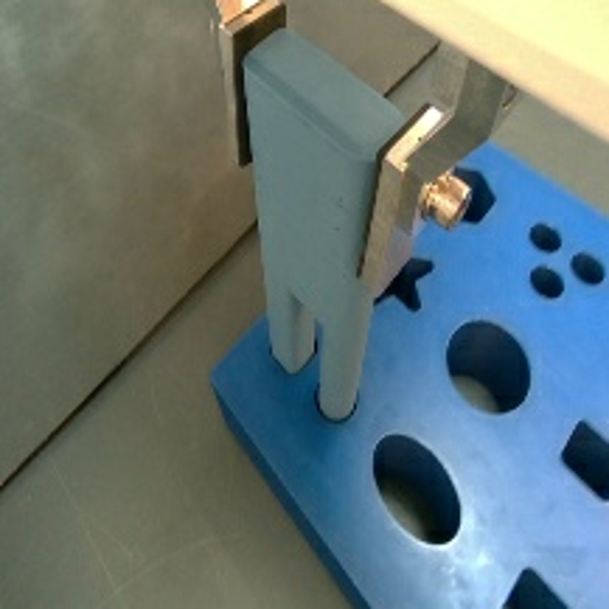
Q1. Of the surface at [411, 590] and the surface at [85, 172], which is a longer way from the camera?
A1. the surface at [85, 172]

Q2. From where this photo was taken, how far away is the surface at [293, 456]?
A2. 8.8 inches

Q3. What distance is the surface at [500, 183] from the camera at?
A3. 11.7 inches

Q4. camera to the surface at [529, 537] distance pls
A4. 8.0 inches

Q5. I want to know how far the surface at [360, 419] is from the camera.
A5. 9.1 inches

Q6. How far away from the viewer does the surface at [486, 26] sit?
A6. 2.5 inches

